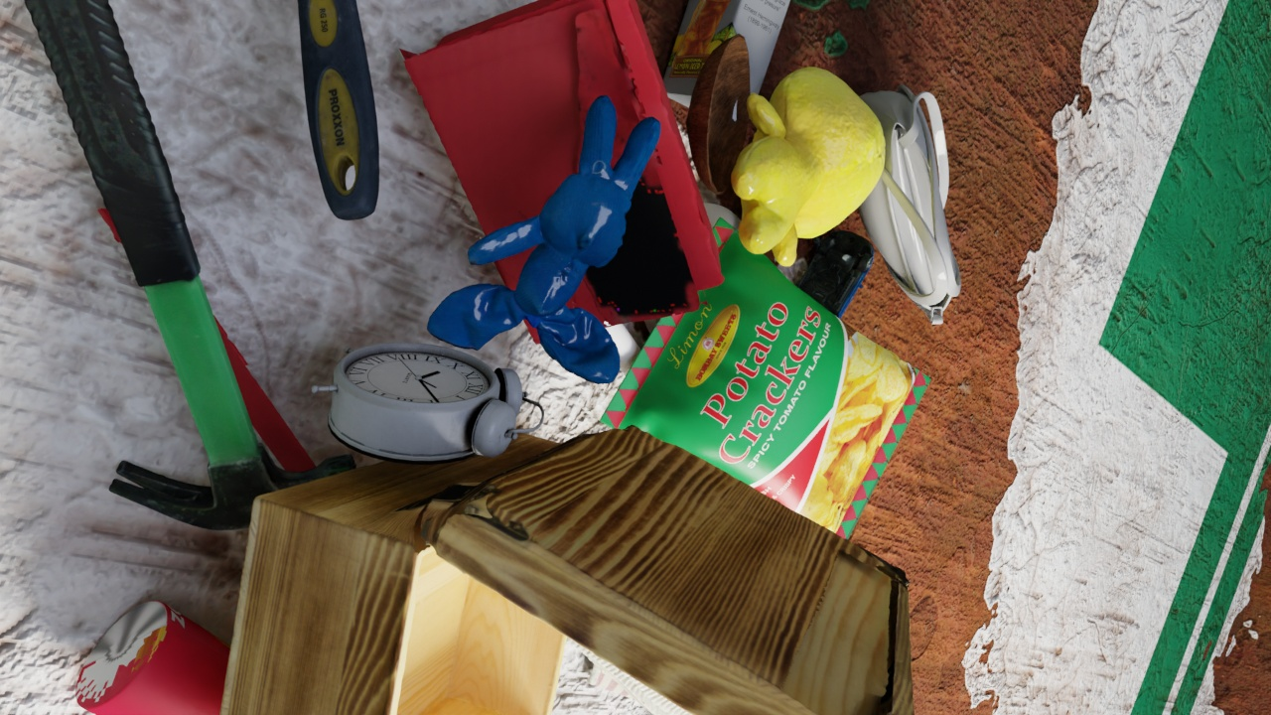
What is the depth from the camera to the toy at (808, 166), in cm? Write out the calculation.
Opposite edges: (793, 71), (792, 264)
Actual span across the line of sight ~ 14.9 cm
Span in the image = sqrt((793 - 792)**2 + (264 - 71)**2) = 193 px
Focal length ~ 910 px
Distance from the camera = focal length * actual span / span in the image = 910 * 14.9 / 193 = 70.3 cm
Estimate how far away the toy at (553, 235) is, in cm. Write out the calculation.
Opposite edges: (610, 99), (544, 350)
Actual span across the line of sight ~ 14.9 cm
Span in the image = sqrt((610 - 544)**2 + (350 - 99)**2) = 260 px
Distance from the camera = focal length * actual span / span in the image = 910 * 14.9 / 260 = 52.1 cm
